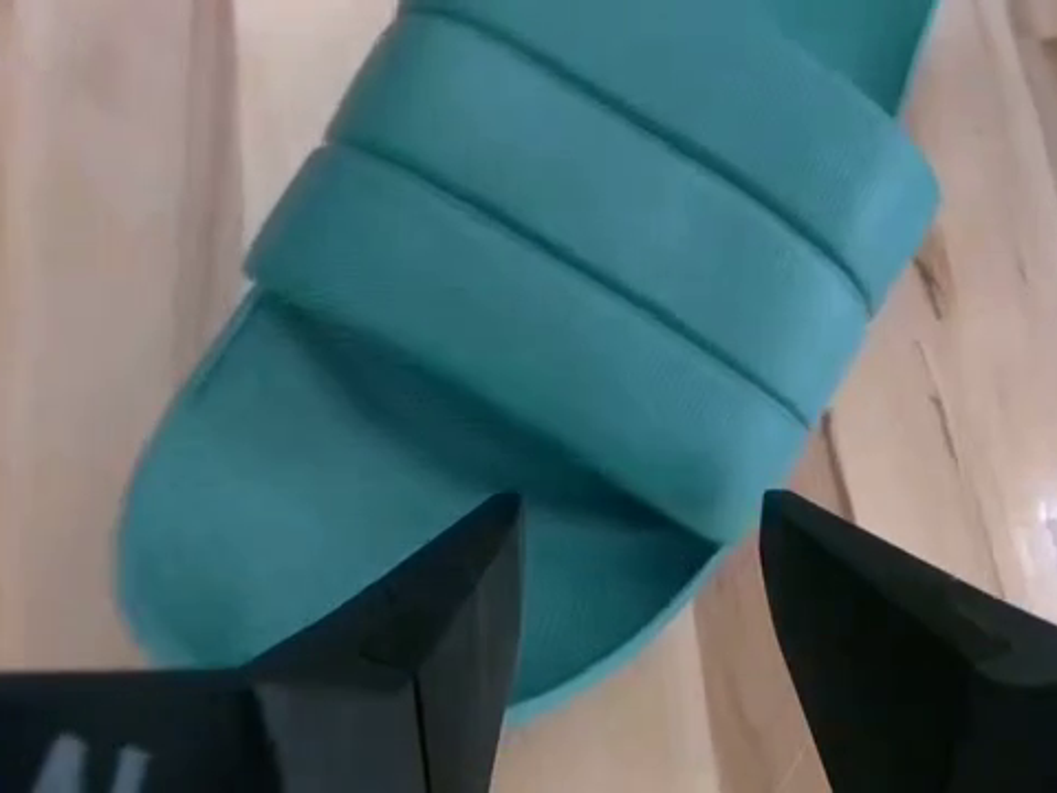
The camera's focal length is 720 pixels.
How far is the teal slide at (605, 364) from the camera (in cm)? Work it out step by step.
Physical size ≈ 9.9 cm
Edges: (291, 186), (789, 469)
Size in the image = √((789 - 291)² + (469 - 186)²) = 573 px
Depth = focal length × physical size / size in the image = 720 × 9.9 / 573 = 12.4 cm
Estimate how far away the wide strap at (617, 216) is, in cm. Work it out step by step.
Physical size ≈ 9.9 cm
Edges: (362, 72), (855, 350)
Size in the image = √((855 - 362)² + (350 - 72)²) = 566 px
Depth = focal length × physical size / size in the image = 720 × 9.9 / 566 = 12.6 cm
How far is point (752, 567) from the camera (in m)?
0.16
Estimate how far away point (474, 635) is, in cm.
7.4
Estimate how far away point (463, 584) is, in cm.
7.4
